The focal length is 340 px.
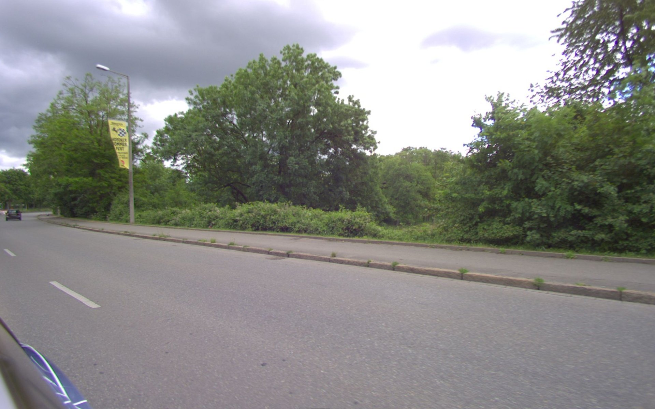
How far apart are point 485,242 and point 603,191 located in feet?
9.19

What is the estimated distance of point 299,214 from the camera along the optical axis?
15.6m

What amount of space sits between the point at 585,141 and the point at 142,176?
39.3m

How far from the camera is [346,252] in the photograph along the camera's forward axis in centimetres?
889

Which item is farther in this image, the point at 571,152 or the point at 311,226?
the point at 311,226

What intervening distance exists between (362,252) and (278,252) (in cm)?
257

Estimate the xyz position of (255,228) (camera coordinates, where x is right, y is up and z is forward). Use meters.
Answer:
(-3.20, -1.16, 16.19)

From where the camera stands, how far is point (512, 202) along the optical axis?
9187mm

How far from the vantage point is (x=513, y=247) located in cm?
838

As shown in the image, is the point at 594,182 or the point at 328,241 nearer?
the point at 594,182

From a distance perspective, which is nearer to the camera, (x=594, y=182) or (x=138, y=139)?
(x=594, y=182)

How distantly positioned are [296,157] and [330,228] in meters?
13.2

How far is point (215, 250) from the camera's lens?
35.8 ft

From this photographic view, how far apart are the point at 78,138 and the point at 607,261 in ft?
134

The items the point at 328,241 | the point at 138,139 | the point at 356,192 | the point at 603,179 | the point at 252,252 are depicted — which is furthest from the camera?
the point at 138,139

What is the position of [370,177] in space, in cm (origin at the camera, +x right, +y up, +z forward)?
(455, 238, 3222)

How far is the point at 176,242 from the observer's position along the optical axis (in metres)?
13.8

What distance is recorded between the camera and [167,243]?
1369 cm

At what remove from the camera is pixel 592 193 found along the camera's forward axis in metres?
7.72

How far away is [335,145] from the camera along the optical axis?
29422 mm

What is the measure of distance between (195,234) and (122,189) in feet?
91.5

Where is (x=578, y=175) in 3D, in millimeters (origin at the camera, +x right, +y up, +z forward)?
(5759, 617, 7648)

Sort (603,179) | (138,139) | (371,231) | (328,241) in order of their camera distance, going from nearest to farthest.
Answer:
1. (603,179)
2. (328,241)
3. (371,231)
4. (138,139)
